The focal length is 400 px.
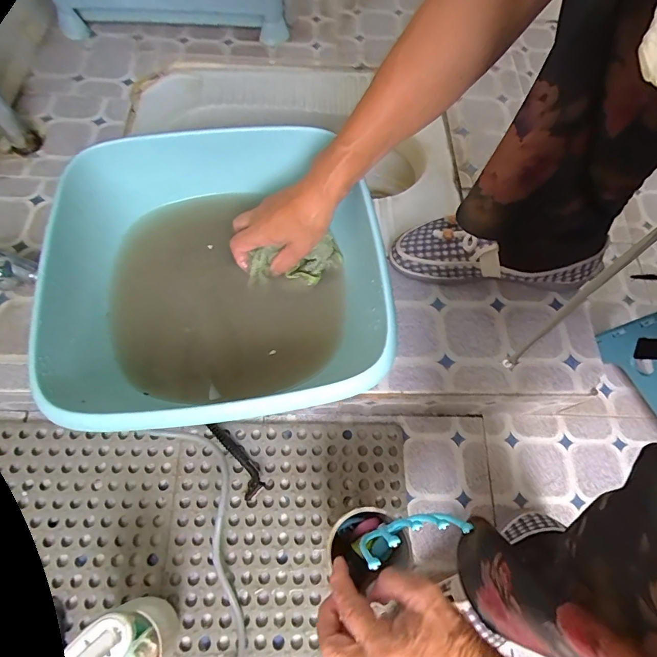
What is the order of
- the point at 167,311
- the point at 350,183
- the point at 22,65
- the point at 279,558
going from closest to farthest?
1. the point at 350,183
2. the point at 279,558
3. the point at 167,311
4. the point at 22,65

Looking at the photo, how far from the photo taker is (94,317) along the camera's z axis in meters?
0.432

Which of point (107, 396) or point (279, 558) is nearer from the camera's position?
point (107, 396)

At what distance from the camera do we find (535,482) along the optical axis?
533 mm

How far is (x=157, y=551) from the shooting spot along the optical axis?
0.471m

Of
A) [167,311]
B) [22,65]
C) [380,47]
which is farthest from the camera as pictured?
[380,47]

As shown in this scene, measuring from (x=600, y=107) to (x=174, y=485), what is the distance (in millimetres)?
550

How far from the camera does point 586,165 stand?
0.976 feet

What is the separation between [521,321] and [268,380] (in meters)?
0.317

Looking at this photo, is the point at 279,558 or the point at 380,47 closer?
the point at 279,558

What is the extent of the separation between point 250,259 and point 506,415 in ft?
1.328

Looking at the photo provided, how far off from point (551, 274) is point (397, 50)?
0.294m

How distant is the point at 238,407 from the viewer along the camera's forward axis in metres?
0.327

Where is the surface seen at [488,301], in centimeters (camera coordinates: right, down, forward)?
(20.2, -3.5, 50.9)

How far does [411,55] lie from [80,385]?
40.7 cm

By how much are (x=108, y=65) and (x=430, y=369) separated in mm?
745

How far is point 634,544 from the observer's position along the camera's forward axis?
165 mm

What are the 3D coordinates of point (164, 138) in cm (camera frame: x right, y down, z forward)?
(-18.6, -21.5, 45.5)

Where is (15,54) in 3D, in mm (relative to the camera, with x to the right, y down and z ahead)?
(-450, -394, 579)

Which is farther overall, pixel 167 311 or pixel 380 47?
pixel 380 47

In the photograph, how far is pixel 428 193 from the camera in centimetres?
60.5

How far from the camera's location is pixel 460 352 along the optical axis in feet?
1.573

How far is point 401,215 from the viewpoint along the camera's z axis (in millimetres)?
594
